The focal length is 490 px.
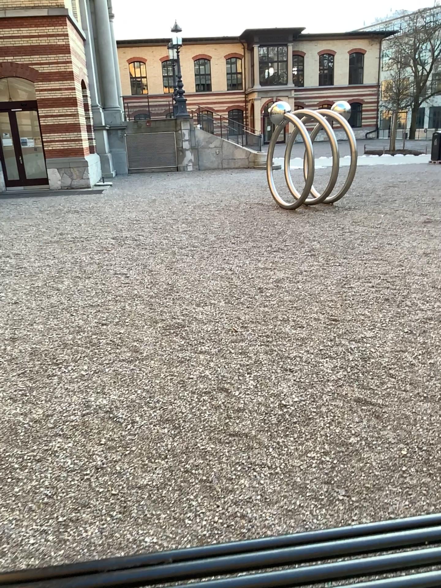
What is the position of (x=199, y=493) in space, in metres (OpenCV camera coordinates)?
(-0.09, 0.97, 2.28)

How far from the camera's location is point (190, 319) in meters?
4.43

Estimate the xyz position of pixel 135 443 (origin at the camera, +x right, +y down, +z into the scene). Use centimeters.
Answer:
(-46, 85, 267)

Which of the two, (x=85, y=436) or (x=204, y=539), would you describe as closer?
(x=204, y=539)

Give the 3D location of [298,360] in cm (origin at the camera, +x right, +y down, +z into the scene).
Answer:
(58, 54, 357)

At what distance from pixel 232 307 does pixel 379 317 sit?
1343 mm

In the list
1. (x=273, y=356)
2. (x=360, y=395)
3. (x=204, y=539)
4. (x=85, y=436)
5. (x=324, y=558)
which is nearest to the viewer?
(x=324, y=558)

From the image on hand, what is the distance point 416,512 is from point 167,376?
1.81 meters

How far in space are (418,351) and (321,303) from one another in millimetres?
1204

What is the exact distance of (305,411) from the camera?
2920 millimetres

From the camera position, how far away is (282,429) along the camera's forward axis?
2750mm

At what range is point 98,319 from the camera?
14.8ft

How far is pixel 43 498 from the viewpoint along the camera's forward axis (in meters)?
2.29

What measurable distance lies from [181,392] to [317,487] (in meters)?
1.17

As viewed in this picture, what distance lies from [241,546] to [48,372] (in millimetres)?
2521

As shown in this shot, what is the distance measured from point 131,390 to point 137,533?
1.25 meters

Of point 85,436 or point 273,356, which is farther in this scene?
point 273,356

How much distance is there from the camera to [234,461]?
2500mm

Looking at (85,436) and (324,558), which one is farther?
(85,436)

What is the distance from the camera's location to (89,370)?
3543mm

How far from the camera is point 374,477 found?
91.9 inches

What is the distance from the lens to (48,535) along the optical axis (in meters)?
2.07

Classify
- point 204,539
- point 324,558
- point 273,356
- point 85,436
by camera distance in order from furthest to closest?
point 273,356, point 85,436, point 204,539, point 324,558
